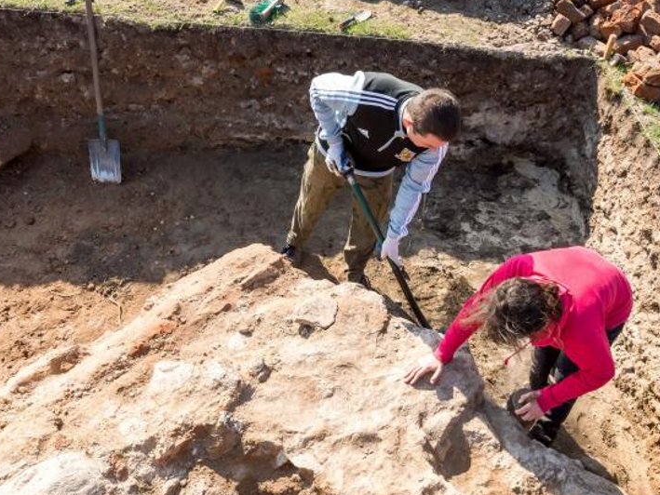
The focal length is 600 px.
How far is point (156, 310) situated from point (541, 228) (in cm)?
350

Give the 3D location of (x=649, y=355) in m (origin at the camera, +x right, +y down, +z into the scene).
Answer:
(2.25, 0.76, 4.17)

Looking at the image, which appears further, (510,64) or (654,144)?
(510,64)

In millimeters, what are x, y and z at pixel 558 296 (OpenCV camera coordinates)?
(955, 205, 2488)

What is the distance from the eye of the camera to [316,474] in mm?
2905

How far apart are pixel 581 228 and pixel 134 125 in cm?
439

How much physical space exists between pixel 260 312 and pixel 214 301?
1.00 ft

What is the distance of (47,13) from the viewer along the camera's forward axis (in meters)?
5.53

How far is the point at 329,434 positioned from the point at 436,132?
166 cm

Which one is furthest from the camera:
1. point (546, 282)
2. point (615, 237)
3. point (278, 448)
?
point (615, 237)

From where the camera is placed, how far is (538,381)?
3.49 meters

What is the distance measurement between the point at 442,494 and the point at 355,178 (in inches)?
81.5

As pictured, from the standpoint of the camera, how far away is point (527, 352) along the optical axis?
456cm

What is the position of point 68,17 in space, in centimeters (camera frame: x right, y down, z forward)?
(-238, -210, 553)

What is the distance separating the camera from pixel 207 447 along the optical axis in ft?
9.70

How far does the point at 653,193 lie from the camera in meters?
4.51

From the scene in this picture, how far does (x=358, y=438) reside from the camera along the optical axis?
3.02 meters

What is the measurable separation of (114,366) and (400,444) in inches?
64.7

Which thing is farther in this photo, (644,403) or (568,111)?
(568,111)

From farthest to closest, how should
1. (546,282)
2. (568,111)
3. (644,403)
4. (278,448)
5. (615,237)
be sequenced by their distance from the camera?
(568,111) > (615,237) > (644,403) > (278,448) > (546,282)

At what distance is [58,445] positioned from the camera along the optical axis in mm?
2940

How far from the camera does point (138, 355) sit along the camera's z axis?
11.3 ft

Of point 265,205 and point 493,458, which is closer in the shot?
point 493,458
